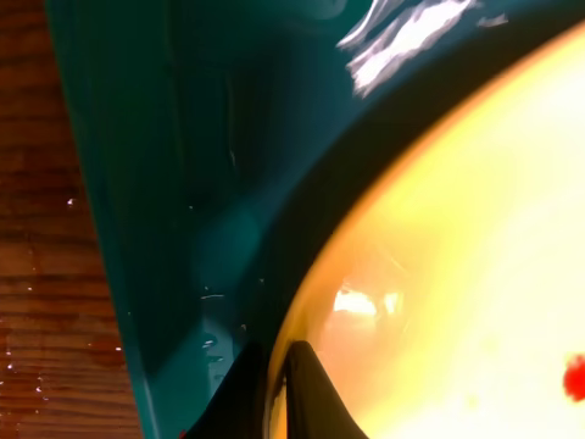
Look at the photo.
From where the picture was taken, pixel x=284, y=112 is about 7.9 cm away.
Looking through the camera, pixel x=323, y=411 is about 6.2 cm away.
The distance between the lens and pixel x=117, y=360 is 10.4 cm.
Pixel x=78, y=370 sits 10.4 cm from the camera.
Pixel x=133, y=387 is at a depth of 10.8 cm.
The camera sees pixel x=438, y=235 at a depth of 9.0 cm.
The camera sees pixel x=24, y=293 at a depth of 9.3 cm.
